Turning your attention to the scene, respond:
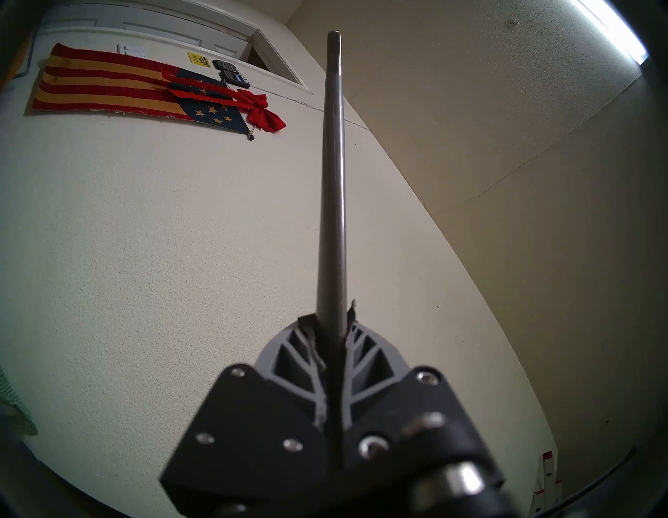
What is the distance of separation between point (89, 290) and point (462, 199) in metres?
1.995

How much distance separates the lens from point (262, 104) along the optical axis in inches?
41.15

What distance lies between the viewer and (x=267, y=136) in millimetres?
1027

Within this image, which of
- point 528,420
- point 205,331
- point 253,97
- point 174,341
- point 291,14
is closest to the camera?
point 174,341

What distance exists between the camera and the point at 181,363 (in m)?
0.436

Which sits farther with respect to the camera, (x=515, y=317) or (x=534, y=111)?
(x=515, y=317)

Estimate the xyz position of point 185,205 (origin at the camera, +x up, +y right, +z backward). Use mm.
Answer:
(121, -365, -615)

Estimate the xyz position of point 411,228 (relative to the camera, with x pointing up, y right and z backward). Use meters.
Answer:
(0.152, 0.492, -1.529)

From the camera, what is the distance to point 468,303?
1.518 meters

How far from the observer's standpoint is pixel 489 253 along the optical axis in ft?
5.579

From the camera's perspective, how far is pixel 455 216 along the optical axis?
180.4 cm

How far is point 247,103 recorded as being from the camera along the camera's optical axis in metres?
1.005

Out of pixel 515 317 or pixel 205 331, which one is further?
pixel 515 317

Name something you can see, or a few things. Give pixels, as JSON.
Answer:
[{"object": "stiff shoehorn", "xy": [334, 181]}]

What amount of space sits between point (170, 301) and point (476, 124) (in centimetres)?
198.1

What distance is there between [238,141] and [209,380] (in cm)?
78.2

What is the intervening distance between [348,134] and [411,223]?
74.5 centimetres

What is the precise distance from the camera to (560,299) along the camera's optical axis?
1.442m
